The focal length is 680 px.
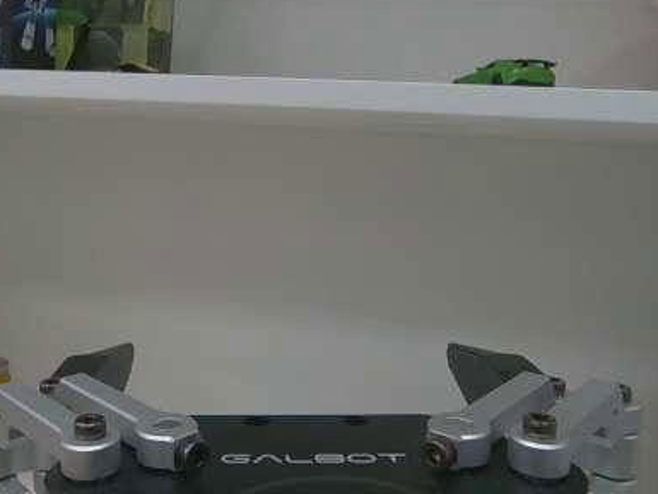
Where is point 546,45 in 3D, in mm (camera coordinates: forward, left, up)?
(613, -193, 181)

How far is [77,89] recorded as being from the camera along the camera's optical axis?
42.5 centimetres

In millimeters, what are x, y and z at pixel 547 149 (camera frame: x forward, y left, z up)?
(623, -195, 89)

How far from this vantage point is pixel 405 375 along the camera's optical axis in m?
0.664

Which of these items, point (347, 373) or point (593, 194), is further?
point (347, 373)

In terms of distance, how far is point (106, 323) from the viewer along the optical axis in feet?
2.279

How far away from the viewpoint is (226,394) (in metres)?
0.688

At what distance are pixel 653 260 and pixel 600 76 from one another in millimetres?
170

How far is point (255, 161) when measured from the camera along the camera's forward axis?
2.151 feet

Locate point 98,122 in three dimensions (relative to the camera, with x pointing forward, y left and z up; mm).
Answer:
(668, 239, 129)

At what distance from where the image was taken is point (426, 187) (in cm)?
64.0

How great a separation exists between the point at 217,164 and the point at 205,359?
19.9 cm

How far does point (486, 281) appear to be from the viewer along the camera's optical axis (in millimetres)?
644

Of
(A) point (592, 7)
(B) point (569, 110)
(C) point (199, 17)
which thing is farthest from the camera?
(C) point (199, 17)

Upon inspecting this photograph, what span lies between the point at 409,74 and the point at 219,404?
1.238 feet

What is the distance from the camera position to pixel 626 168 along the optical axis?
24.33 inches

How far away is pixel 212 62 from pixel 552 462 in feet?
1.925

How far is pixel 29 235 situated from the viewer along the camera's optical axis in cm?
69.3

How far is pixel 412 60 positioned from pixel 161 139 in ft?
0.846

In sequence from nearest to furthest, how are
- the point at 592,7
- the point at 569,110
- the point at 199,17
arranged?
the point at 569,110 < the point at 592,7 < the point at 199,17

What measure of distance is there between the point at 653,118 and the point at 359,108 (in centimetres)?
16.2

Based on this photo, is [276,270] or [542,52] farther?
[276,270]

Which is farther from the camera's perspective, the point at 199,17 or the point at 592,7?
the point at 199,17
